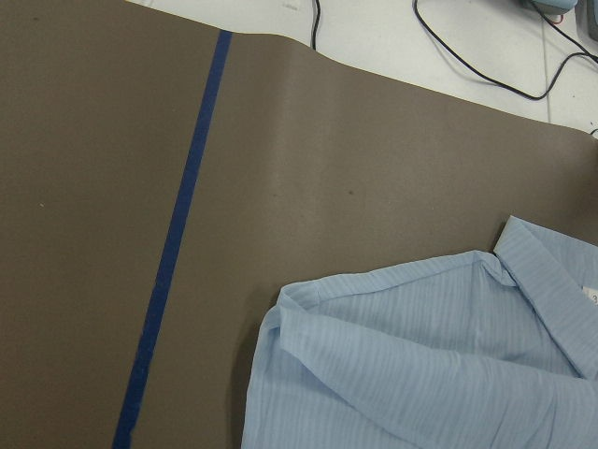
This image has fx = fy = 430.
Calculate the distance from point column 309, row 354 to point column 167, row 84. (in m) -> Approx. 0.221 meters.
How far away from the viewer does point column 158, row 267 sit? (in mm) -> Approx. 284 millimeters.
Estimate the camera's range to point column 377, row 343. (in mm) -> Approx. 297 millimeters.
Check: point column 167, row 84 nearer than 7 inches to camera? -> No.
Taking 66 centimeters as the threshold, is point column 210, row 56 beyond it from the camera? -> No.
